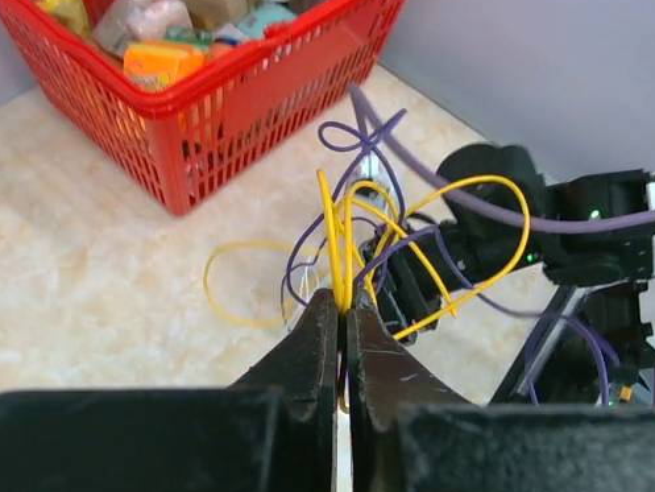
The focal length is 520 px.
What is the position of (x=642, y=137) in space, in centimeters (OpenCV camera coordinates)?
(43.7, -15.0, 69.4)

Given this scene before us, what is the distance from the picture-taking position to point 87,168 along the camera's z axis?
0.64 meters

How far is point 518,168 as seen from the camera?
362mm

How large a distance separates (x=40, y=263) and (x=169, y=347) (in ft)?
0.58

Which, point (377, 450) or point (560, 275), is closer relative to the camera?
point (377, 450)

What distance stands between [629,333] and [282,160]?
0.46m

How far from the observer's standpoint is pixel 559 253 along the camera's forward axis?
377mm

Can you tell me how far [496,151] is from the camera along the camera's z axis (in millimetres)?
377

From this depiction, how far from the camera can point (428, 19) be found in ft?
2.56

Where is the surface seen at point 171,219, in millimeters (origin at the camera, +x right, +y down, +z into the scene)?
(-188, -32, 627)

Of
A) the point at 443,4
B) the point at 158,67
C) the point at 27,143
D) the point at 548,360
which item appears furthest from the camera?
the point at 443,4

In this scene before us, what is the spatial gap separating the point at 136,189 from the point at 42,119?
16.5cm

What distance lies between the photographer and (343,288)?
14.0 centimetres

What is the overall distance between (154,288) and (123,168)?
0.541ft

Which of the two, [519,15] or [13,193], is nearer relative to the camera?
[13,193]

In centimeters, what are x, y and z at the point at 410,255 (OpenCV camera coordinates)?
(7.2, 0.8, 44.3)

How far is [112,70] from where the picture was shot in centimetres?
41.1

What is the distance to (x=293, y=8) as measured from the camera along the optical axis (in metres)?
0.69

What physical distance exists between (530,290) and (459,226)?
0.31 meters

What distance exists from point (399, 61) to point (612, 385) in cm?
58.6

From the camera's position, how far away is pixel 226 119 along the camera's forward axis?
526 millimetres

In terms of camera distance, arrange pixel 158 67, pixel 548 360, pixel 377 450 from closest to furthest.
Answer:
pixel 377 450
pixel 158 67
pixel 548 360

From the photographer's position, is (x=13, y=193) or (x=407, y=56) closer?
(x=13, y=193)
